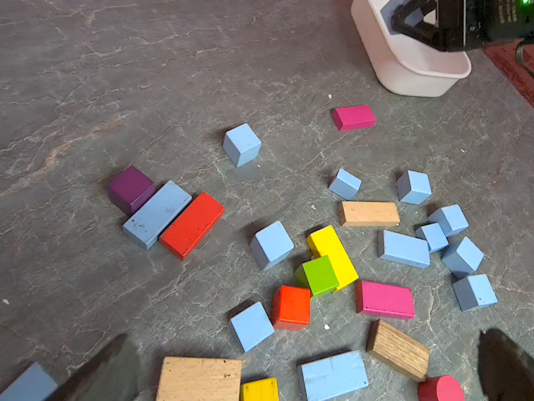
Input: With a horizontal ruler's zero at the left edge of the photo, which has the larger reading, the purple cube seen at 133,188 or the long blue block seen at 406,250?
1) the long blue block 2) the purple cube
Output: 1
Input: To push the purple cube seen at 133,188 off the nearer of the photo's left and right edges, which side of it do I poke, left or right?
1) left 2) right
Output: 2
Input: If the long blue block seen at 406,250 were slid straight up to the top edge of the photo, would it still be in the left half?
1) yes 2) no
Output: 2
